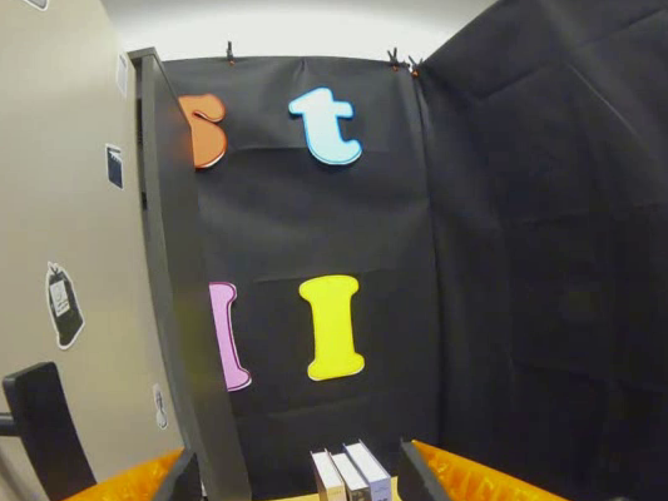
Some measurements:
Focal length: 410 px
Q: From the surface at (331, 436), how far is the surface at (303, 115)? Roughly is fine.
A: 27 centimetres
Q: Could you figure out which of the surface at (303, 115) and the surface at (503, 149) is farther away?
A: the surface at (303, 115)
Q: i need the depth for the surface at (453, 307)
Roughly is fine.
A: 29 centimetres
